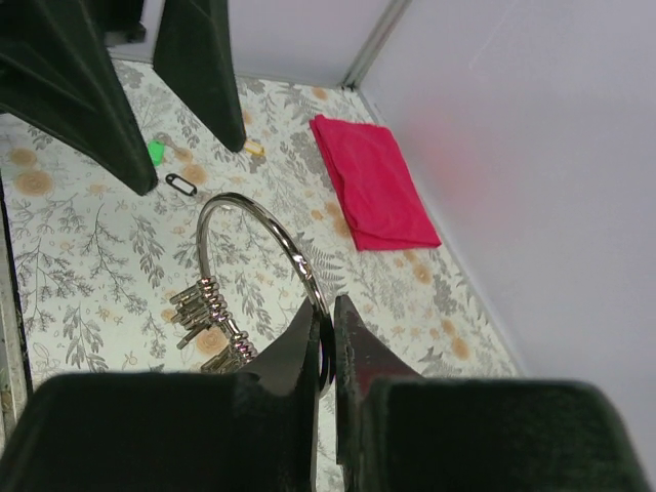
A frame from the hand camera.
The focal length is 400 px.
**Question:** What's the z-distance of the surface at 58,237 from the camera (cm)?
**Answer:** 46.8 centimetres

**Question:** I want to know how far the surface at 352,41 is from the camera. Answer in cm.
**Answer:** 91.7 centimetres

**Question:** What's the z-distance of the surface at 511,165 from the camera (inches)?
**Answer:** 28.6 inches

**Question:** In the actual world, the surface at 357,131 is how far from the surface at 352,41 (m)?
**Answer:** 0.242 metres

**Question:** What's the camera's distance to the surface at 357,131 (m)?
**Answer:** 0.843 metres

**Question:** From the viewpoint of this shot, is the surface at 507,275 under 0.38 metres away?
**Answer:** No

